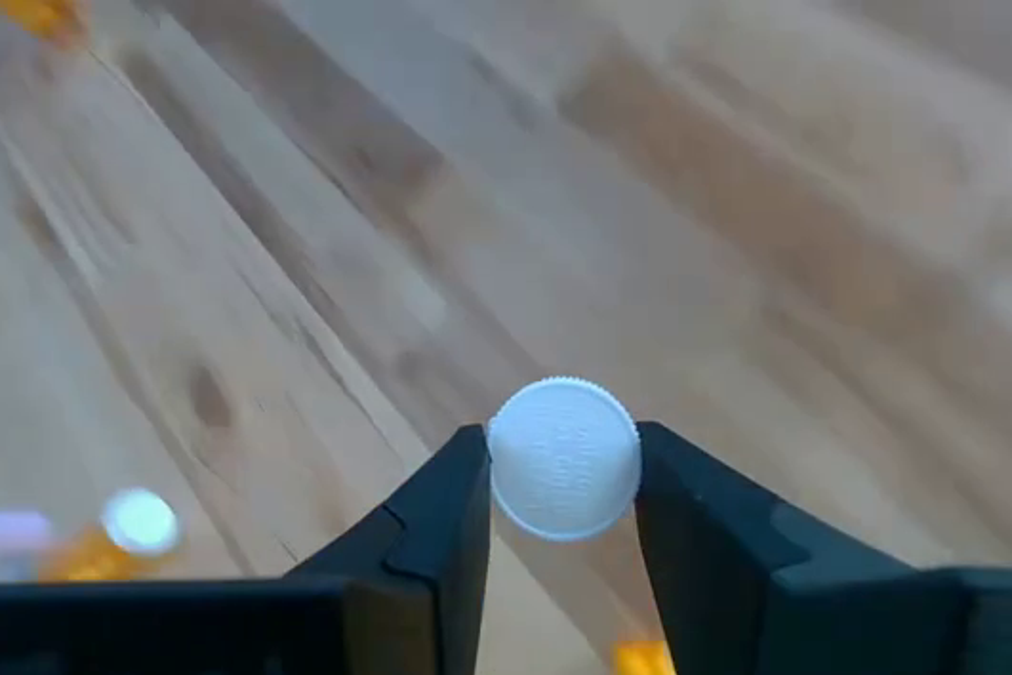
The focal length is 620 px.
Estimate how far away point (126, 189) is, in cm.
33.3
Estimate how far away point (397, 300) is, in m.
0.257
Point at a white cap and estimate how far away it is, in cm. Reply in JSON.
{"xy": [561, 429], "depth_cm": 9.8}
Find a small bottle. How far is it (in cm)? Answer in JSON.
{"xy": [121, 550], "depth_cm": 26.6}
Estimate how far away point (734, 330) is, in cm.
21.0
